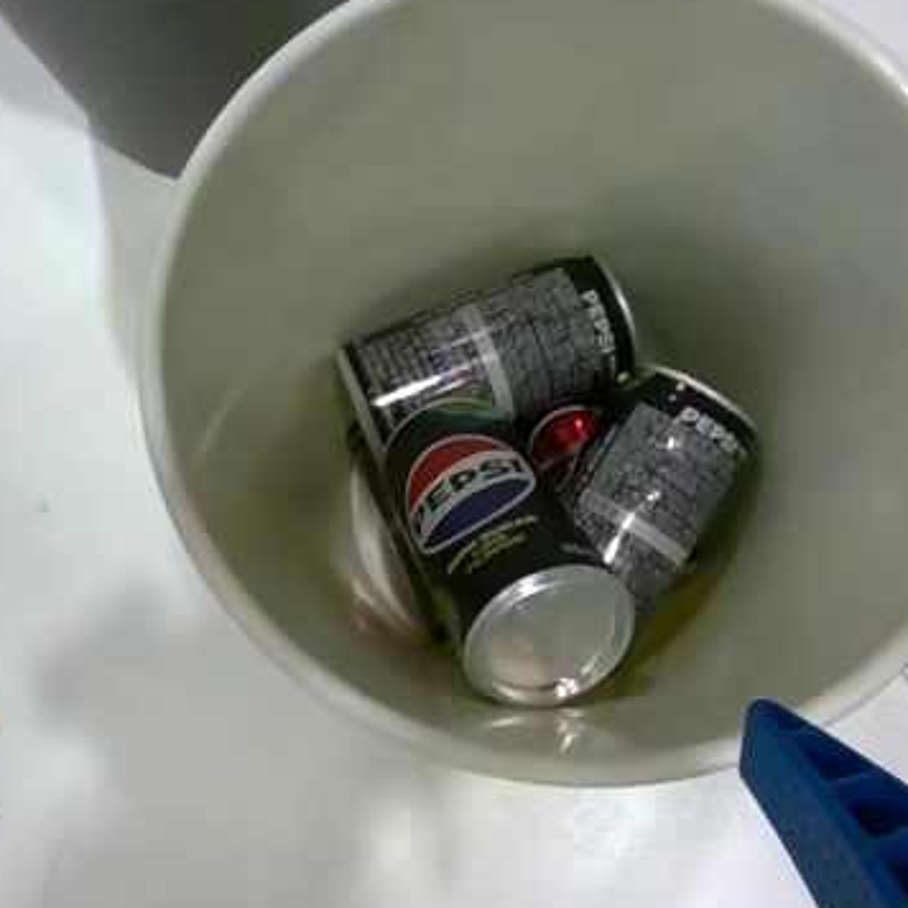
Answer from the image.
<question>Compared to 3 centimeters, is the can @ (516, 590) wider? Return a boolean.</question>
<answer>true</answer>
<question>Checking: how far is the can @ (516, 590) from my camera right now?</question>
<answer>about 27.8 centimeters</answer>
